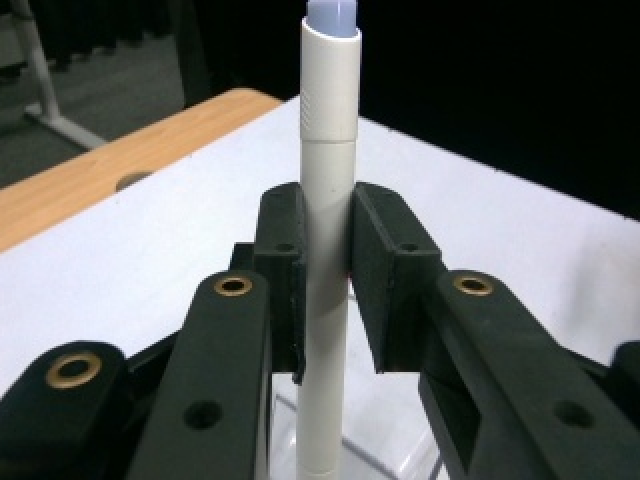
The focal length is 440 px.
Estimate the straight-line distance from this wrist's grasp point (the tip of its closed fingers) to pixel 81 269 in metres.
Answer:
0.259

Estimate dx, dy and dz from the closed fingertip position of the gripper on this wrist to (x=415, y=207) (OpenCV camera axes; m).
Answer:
(0.084, -0.033, 0.298)

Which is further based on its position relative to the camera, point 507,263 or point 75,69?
point 75,69

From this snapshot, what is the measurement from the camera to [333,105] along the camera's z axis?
0.310ft

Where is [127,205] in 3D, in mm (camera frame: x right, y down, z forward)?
(-164, -30, 359)

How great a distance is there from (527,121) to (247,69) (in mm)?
983

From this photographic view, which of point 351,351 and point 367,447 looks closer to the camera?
point 367,447

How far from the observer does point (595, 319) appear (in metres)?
0.330

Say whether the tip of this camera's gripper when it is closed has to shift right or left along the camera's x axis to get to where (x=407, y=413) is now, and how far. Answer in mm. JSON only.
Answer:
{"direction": "right", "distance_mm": 47}

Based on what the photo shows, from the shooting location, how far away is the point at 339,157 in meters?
0.097

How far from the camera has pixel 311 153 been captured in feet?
0.319

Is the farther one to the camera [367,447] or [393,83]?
[393,83]

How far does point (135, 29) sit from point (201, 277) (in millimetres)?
2595

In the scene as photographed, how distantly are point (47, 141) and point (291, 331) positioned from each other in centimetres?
189.5

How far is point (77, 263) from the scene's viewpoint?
30.5cm

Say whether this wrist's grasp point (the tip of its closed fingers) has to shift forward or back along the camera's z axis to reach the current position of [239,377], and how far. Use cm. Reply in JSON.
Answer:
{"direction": "back", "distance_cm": 5.7}

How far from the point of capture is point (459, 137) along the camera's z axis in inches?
27.54

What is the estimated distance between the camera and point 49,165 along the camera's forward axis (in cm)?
149.0

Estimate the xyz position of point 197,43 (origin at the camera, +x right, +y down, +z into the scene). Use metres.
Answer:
(-0.396, -0.633, 1.370)

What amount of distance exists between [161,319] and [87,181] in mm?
199

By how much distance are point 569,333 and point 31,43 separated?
1.788m

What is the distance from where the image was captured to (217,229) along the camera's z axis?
0.353 m

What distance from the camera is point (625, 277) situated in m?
0.371

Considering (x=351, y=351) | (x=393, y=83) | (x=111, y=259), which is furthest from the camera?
(x=393, y=83)

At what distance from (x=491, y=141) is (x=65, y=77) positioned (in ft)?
7.015

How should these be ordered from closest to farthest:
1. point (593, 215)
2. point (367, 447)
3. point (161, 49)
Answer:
point (367, 447)
point (593, 215)
point (161, 49)

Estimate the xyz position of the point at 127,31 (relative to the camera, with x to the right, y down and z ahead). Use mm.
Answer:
(-1077, -1166, 2350)
